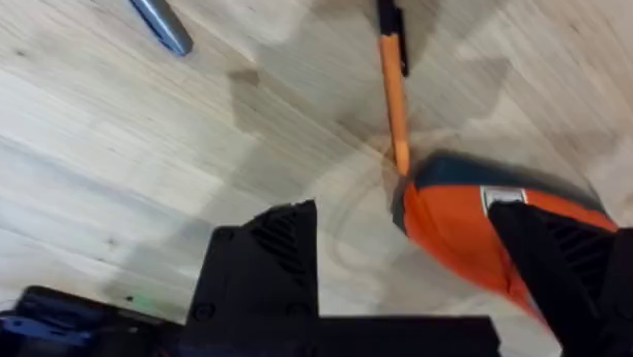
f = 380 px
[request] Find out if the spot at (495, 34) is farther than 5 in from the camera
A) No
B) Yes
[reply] B) Yes
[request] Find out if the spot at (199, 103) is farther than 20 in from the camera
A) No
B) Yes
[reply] A) No
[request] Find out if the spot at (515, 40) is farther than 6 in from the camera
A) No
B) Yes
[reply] B) Yes
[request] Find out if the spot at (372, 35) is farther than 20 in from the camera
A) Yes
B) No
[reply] B) No
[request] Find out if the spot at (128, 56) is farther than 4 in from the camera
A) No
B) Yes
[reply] B) Yes
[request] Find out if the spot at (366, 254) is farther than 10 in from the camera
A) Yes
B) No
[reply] A) Yes
